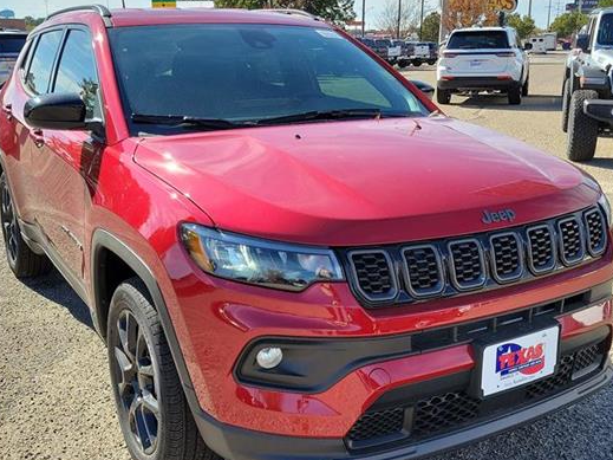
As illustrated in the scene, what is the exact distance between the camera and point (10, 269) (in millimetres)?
4921

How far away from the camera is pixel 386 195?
202cm

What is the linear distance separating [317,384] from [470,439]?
54cm

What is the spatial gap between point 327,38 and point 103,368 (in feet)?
6.98

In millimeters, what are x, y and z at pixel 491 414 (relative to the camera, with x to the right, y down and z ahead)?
(598, 594, 2117)

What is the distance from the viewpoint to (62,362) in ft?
11.4

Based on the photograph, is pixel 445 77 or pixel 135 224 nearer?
pixel 135 224

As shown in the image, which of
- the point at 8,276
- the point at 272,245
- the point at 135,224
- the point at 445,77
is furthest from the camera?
the point at 445,77

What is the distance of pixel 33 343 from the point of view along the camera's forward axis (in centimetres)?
370

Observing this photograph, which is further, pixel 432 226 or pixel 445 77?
pixel 445 77

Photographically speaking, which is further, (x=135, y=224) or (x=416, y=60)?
(x=416, y=60)

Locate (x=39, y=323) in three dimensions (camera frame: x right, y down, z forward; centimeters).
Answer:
(-157, 55, 394)

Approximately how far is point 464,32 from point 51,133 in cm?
1338

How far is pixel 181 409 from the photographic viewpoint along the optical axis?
2.17 m

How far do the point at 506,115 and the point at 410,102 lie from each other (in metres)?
10.9

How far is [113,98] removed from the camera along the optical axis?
8.90 ft

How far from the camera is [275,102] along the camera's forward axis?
3039mm

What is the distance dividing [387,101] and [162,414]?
190 cm

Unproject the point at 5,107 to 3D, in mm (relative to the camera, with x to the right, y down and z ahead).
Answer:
(-1989, -812, 4446)

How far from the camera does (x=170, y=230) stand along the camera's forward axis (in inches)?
80.4

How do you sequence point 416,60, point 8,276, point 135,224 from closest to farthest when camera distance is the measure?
point 135,224 < point 8,276 < point 416,60

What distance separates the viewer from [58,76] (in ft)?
11.7

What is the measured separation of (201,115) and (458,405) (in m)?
1.56
